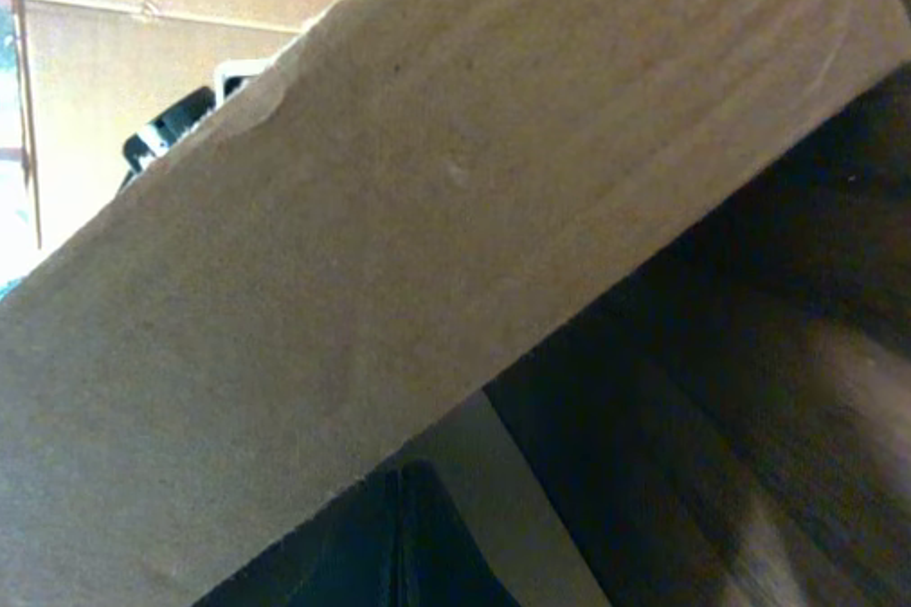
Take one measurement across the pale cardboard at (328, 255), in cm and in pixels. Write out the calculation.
Actual size ≈ 3.7 cm
Endpoints: (220, 114), (448, 411)
Size in pixels = √((448 − 220)² + (411 − 114)²) = 374 px
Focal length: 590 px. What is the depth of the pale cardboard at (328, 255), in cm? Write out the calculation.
Depth = focal length × actual size ÷ size in pixels = 590 × 3.7 ÷ 374 = 5.8 cm
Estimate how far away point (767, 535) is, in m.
0.075
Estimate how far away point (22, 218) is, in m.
0.956
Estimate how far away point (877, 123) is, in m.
0.063
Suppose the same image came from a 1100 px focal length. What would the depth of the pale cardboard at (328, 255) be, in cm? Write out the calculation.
Depth = focal length × actual size ÷ size in pixels = 1100 × 3.7 ÷ 374 = 10.9 cm
